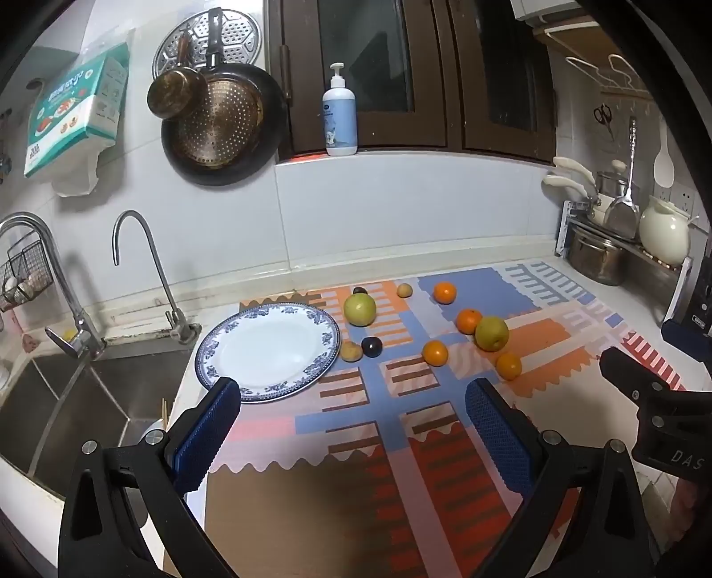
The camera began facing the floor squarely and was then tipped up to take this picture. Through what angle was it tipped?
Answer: ~61 degrees
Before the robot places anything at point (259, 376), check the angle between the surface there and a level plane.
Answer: ~5 degrees
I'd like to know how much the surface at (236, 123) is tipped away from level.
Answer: ~87 degrees
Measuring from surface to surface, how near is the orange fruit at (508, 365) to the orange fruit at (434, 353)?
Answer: ~6cm
